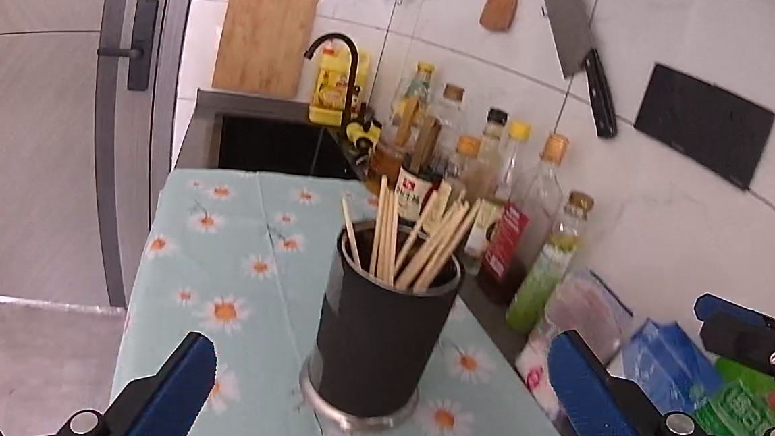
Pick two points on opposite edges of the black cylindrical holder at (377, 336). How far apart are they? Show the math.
True span ≈ 9.7 cm
Edge pixels: (319, 321), (432, 351)
Apparent span = sqrt((432 - 319)^2 + (351 - 321)^2) = 117 px
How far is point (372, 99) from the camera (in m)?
1.267
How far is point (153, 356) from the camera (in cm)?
35.4
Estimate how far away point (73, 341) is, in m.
1.204
